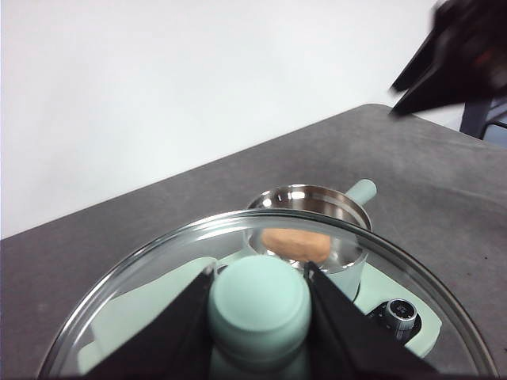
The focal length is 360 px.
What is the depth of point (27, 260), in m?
0.591
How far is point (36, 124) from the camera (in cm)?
58.6
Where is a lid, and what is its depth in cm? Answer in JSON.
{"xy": [143, 284], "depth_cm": 16.2}
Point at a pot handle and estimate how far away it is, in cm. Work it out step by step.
Pixel: (363, 190)
Opposite edges: (355, 183), (369, 199)
Size in pixels = sqrt((369 - 355)^2 + (199 - 183)^2) = 21 px
True size: about 3.1 cm
Distance from the camera = focal length * true size / size in pixels = 360 * 3.1 / 21 = 53.1 cm
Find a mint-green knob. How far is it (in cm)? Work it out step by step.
Pixel: (259, 306)
Opposite edges: (247, 364), (270, 257)
Size in pixels = sqrt((270 - 247)^2 + (364 - 257)^2) = 109 px
True size: about 3.0 cm
Distance from the camera = focal length * true size / size in pixels = 360 * 3.0 / 109 = 9.9 cm
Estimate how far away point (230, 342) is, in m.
0.093
